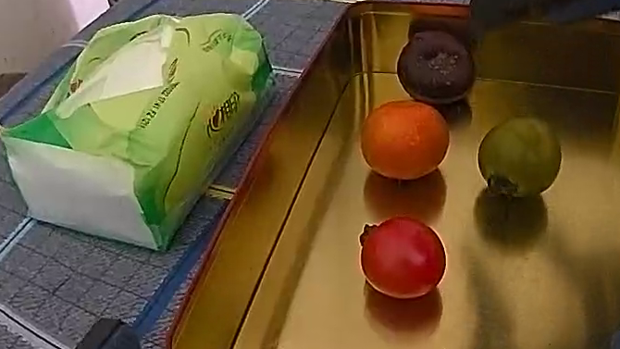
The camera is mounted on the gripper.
If a sensor reports each object's distance from the lens in meters, which reading would be lower, the red fruit at (402, 257) or the dark round fruit at (438, 65)?
=> The red fruit
If the orange fruit at (403, 138) slides left in the image, does the sideways gap between it and the green tissue pack at (139, 131) get smaller?
=> Yes
Suppose the image were accidentally flipped horizontally. Would the orange fruit at (403, 138) then show up to the left or right of the green tissue pack at (139, 131)?
=> Left
Which vertical edge of the frame is not the closest one to the dark round fruit at (438, 65), right or left?
=> Left
In a top-to-bottom list of what's in the photo, would the dark round fruit at (438, 65) be placed ahead of the green tissue pack at (139, 131)?
=> Yes
Would nudging the camera rightward bring the dark round fruit at (438, 65) closer to the middle of the view?
=> Yes
